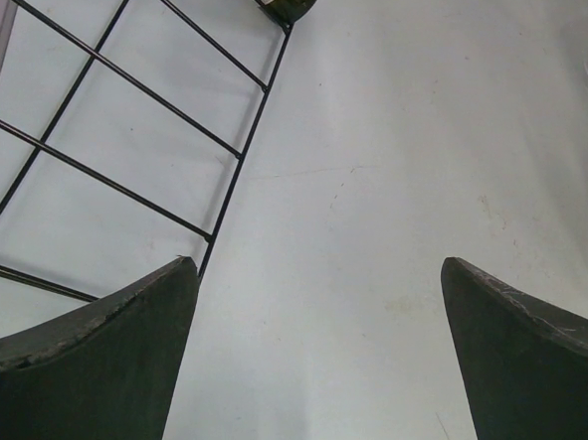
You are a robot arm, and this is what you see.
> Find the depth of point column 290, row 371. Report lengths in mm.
362 mm
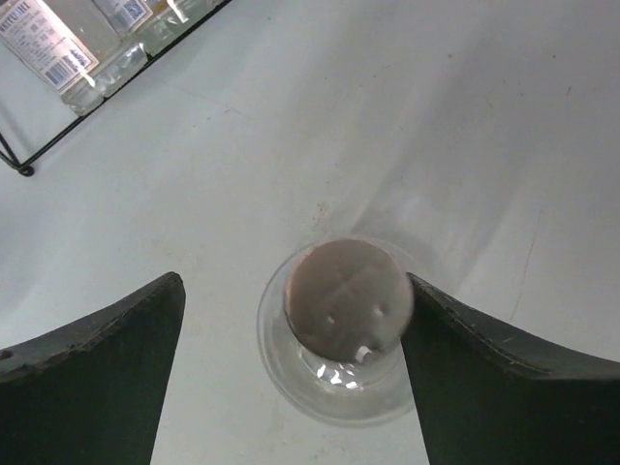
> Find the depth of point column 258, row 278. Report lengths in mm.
347 mm
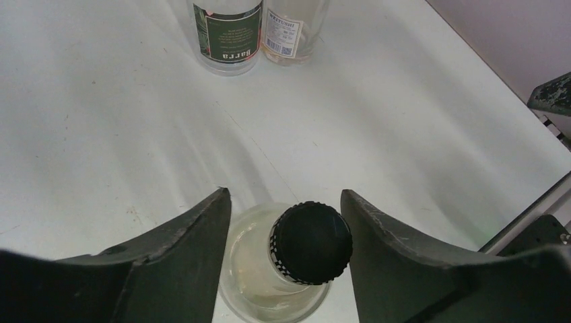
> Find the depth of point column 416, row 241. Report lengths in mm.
82 mm
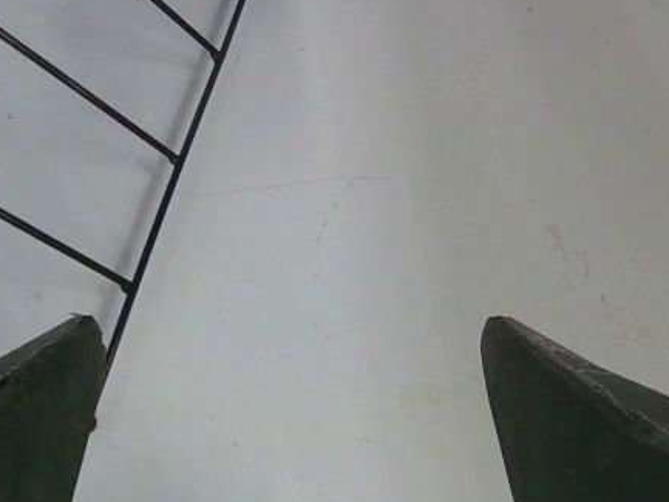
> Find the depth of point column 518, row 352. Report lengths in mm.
127 mm
